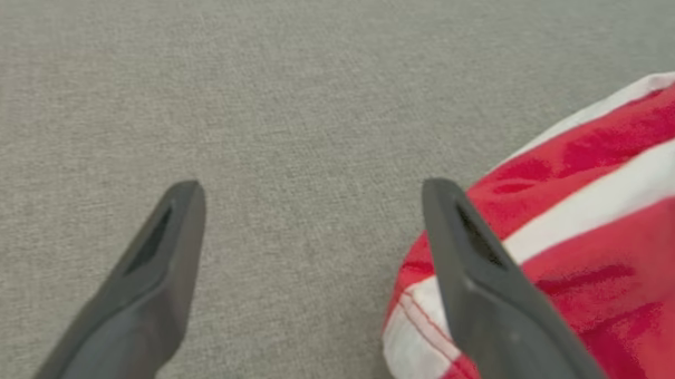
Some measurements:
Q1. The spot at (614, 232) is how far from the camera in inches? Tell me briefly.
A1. 5.8 in, roughly.

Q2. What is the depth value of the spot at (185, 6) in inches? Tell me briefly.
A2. The spot at (185, 6) sits about 12.4 in away.

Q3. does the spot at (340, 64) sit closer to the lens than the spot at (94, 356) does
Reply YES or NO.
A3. NO

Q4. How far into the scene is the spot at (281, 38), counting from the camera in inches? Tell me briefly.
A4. Somewhere near 11.7 in.

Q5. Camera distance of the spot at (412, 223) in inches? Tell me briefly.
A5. Roughly 8.7 in.

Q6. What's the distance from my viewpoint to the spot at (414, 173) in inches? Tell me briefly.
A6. Roughly 9.4 in.

